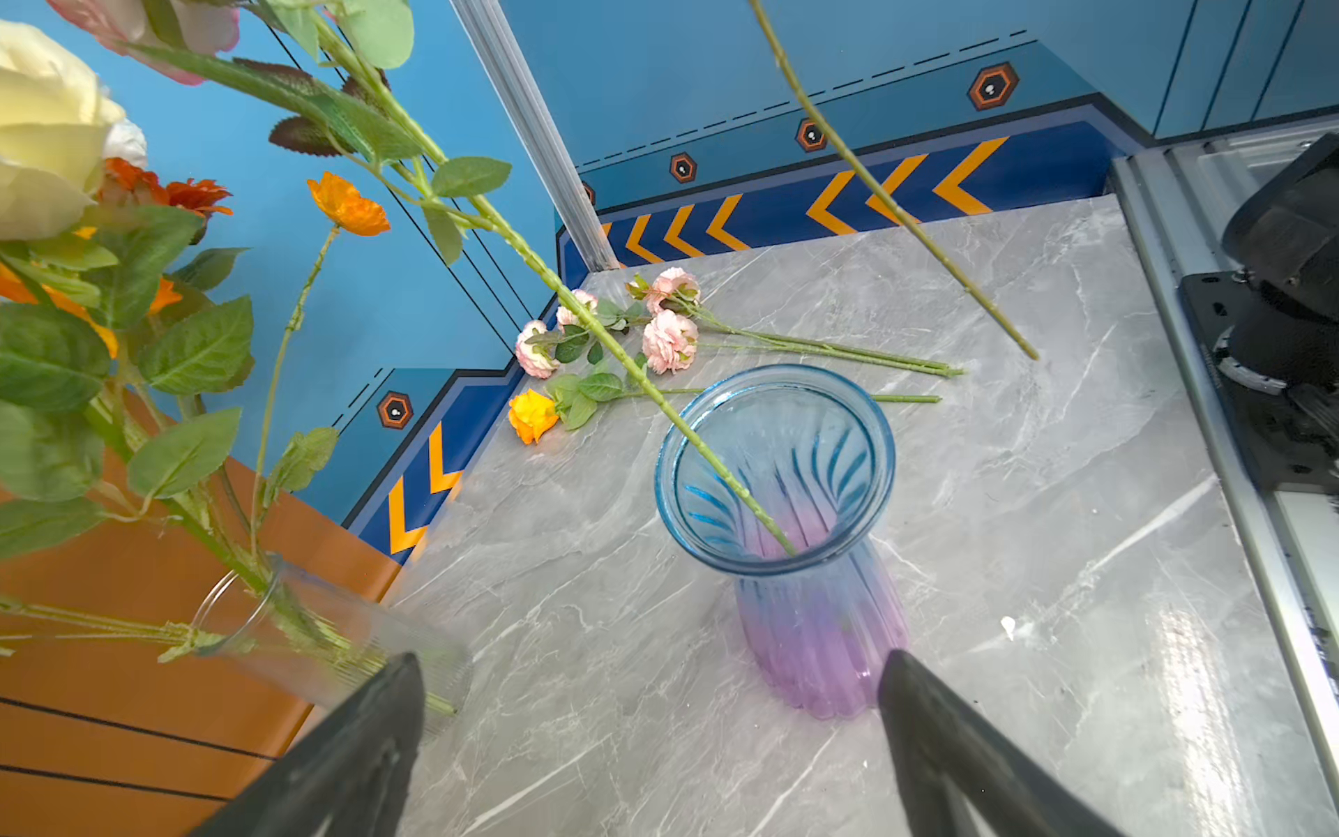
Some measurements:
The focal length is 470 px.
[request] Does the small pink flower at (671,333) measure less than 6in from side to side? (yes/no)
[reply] Yes.
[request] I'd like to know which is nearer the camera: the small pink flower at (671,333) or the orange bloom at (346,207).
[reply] The orange bloom, by the look of it.
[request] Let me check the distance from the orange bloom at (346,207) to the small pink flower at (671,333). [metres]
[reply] That's roughly 0.341m.
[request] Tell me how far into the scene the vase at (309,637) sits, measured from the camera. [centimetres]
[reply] I'd estimate 34.7cm.
